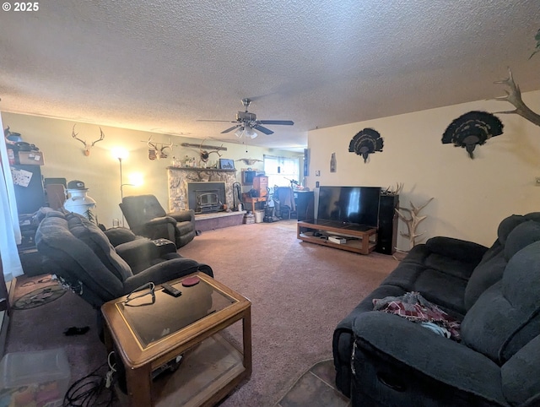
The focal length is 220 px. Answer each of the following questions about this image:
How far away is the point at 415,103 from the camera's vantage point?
10.3 feet

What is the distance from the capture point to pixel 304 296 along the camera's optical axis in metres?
2.43

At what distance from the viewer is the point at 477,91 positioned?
8.83 feet

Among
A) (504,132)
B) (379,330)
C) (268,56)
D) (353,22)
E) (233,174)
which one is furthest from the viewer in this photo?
(233,174)

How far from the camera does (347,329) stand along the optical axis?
1276 millimetres

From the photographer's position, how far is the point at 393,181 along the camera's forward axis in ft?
12.6

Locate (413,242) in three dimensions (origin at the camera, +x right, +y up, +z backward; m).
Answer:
(2.27, -0.62, -3.54)

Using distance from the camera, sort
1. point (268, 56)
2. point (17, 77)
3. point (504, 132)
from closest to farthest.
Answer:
point (268, 56), point (17, 77), point (504, 132)

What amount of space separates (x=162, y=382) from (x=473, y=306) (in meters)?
1.80

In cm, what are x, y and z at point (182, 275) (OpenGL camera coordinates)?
(-72, -59, -184)

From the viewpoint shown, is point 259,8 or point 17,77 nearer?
point 259,8

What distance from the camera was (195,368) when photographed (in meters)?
1.47

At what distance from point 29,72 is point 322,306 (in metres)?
3.65

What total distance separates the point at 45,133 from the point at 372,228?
5713 mm

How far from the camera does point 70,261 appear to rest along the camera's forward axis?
136cm

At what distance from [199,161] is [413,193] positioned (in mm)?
4783

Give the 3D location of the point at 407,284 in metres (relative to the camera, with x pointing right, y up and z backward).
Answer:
(1.10, -0.64, -1.79)

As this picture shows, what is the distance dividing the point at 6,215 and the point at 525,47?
4.68 meters

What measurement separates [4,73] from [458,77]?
4.49 meters

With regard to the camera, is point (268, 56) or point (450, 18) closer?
point (450, 18)

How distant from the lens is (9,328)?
1956 mm

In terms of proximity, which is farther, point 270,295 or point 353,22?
point 270,295

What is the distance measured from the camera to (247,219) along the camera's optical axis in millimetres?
6293
